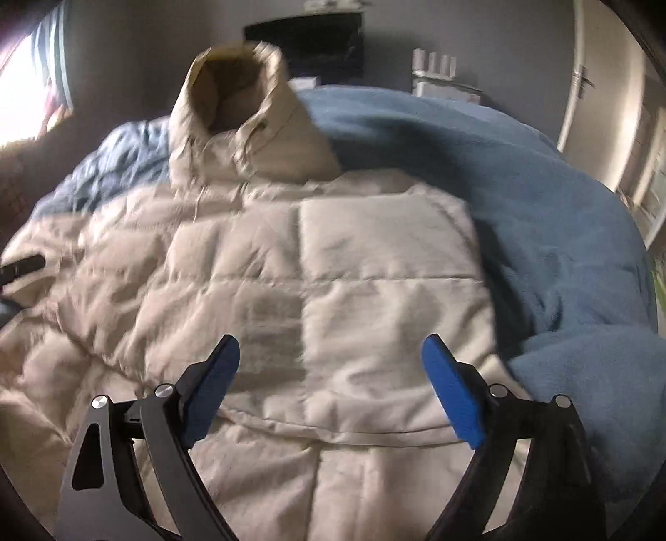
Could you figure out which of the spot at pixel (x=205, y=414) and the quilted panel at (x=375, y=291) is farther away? quilted panel at (x=375, y=291)
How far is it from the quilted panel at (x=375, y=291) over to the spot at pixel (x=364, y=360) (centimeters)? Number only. 4.6
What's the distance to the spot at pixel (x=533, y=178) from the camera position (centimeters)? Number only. 25.7
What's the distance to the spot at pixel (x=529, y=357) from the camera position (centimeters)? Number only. 12.4
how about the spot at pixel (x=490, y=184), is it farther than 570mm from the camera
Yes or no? No
